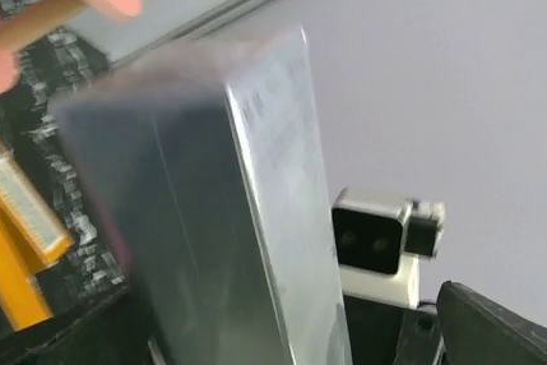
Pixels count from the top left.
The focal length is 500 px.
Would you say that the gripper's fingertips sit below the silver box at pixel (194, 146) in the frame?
yes
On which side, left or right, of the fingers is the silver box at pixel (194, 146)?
left
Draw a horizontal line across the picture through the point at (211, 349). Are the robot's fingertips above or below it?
above
